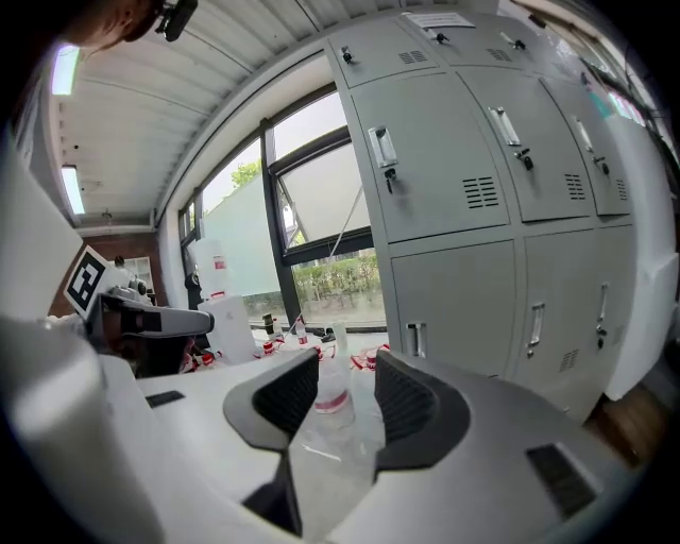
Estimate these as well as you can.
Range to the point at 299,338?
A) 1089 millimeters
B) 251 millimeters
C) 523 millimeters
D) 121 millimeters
A
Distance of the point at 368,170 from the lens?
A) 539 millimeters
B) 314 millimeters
B
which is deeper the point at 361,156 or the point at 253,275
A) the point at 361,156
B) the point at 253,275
B
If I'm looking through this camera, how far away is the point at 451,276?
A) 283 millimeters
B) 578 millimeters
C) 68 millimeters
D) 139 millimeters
A
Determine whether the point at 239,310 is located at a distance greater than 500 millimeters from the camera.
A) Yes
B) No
A
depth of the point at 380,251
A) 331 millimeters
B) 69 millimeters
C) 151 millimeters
A
